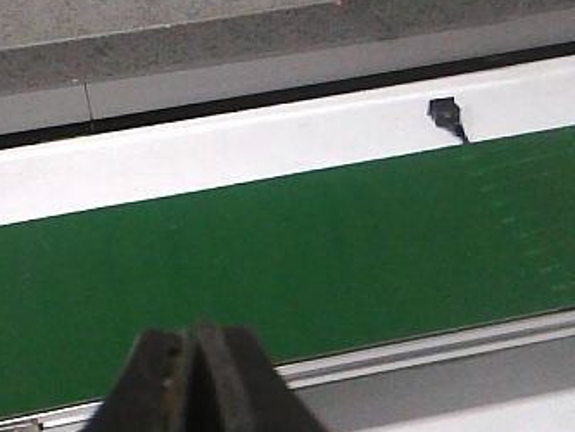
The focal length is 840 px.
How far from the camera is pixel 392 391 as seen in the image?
517mm

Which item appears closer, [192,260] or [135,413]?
[135,413]

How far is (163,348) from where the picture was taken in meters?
0.110

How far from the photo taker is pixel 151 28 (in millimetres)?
653

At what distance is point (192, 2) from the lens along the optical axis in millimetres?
680

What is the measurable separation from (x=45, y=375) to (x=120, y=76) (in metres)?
0.313

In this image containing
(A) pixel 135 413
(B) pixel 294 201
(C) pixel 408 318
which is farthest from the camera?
(B) pixel 294 201

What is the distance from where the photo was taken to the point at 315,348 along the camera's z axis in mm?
453

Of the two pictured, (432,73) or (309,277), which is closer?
(309,277)

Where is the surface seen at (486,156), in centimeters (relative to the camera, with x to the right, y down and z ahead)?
(12.8, -3.9, 57.0)

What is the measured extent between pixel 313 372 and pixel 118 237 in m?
0.150

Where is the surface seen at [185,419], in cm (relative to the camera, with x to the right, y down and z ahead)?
(-1.1, 2.3, 9.5)

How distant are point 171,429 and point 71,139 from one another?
645 millimetres

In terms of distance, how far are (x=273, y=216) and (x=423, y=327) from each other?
119 mm

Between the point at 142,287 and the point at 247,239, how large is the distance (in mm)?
72

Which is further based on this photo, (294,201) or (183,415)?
(294,201)

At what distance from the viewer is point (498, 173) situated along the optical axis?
1.826 ft

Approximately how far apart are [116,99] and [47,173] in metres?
0.087

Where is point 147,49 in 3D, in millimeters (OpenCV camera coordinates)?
(-112, -134, 667)

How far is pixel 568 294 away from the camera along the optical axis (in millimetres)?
480

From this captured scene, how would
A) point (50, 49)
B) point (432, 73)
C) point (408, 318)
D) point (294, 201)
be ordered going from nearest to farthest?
point (408, 318) < point (294, 201) < point (50, 49) < point (432, 73)

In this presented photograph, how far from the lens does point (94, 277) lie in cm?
49.2

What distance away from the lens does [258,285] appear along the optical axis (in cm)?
48.6
